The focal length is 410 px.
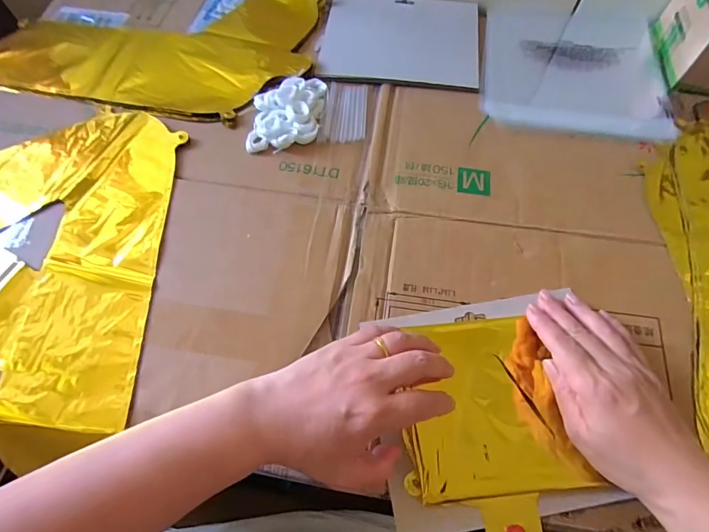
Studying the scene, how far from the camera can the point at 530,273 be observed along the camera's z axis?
378mm

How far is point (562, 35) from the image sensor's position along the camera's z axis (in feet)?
1.754

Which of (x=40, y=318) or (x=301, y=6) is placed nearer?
(x=40, y=318)

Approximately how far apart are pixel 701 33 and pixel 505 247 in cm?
34.1

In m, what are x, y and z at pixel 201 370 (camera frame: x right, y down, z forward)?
(-0.128, 0.087, 0.341)

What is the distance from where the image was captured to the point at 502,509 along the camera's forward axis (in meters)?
0.298

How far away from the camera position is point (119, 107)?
18.58 inches

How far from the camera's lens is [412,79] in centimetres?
49.5

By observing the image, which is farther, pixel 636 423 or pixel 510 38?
pixel 510 38

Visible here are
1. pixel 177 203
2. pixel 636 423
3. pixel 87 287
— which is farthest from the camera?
pixel 177 203

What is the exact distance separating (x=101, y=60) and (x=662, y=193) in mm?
671

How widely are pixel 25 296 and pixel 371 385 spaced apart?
329 mm

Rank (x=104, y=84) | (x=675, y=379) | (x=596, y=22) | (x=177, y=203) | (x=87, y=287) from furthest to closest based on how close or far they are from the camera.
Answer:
(x=596, y=22)
(x=104, y=84)
(x=177, y=203)
(x=87, y=287)
(x=675, y=379)

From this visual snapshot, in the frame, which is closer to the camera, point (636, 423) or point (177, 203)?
point (636, 423)

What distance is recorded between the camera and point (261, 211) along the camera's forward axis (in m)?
0.410

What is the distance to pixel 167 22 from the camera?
56.3 centimetres

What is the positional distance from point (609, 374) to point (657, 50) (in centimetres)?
47.1

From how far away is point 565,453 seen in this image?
12.23 inches

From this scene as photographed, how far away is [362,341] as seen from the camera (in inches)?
11.65

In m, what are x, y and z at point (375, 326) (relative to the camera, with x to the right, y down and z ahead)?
(0.016, 0.046, 0.313)

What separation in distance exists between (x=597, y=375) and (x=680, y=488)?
0.250ft

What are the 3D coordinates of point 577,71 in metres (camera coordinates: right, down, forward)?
(0.271, -0.237, 0.495)

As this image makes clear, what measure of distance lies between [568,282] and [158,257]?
0.384m
